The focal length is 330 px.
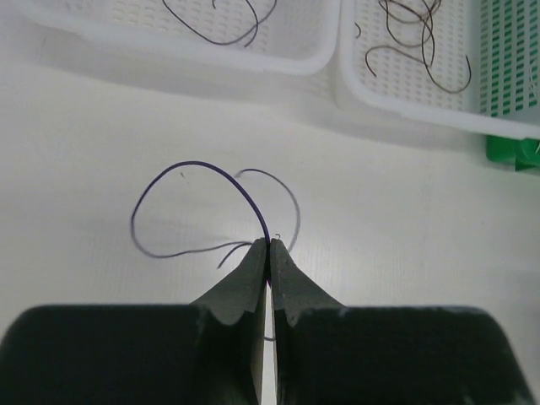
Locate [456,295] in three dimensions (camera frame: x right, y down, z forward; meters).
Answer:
(0.244, 0.108, 0.402)

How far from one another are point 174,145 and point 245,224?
11.6 centimetres

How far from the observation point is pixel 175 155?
35.8cm

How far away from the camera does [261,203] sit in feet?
1.213

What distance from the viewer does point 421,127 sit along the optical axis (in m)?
0.417

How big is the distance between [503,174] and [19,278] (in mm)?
585

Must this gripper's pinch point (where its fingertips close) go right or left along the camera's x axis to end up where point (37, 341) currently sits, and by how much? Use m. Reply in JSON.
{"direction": "left", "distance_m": 0.019}

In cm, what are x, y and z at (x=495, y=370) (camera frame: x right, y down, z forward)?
(2.0, 1.4, 2.7)

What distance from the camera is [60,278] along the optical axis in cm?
32.4

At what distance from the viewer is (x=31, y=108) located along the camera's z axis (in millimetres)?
337

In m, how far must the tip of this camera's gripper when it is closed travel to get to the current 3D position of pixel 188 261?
0.216

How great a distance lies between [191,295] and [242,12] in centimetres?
32.8

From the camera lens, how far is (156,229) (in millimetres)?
346

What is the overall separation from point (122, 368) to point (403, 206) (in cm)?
41.9

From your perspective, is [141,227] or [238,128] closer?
[141,227]

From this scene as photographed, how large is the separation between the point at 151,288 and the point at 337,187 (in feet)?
0.767

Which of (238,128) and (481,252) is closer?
(238,128)

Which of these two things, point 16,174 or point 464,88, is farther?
point 464,88

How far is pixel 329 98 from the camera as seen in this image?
399 millimetres

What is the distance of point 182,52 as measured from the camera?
0.265 meters

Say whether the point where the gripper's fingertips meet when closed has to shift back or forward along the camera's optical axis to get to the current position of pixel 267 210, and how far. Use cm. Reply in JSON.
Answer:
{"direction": "forward", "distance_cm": 22.1}

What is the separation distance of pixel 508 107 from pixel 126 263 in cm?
47.4

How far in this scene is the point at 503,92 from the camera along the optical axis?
39.2 cm

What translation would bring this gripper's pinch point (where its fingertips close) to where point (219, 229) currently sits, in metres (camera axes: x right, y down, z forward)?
(-0.044, 0.005, 0.208)

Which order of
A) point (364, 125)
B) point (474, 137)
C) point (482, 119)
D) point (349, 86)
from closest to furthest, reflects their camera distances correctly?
point (349, 86), point (482, 119), point (364, 125), point (474, 137)

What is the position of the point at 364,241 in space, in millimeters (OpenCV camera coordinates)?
(122, 38, 388)

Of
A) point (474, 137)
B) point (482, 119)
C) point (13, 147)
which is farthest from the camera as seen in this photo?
point (474, 137)
